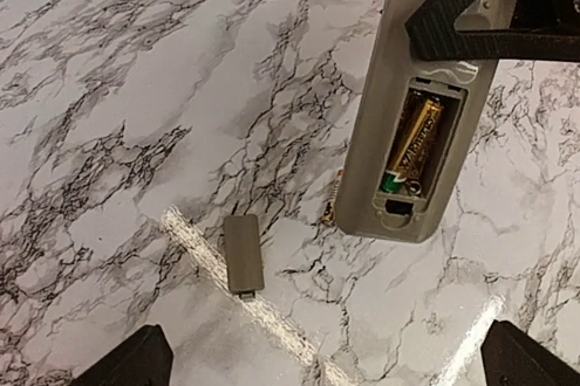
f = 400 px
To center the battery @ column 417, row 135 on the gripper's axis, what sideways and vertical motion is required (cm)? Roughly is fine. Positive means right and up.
[4, 3]

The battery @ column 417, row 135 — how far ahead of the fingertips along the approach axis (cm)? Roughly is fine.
8

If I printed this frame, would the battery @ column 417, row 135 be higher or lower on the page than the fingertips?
higher

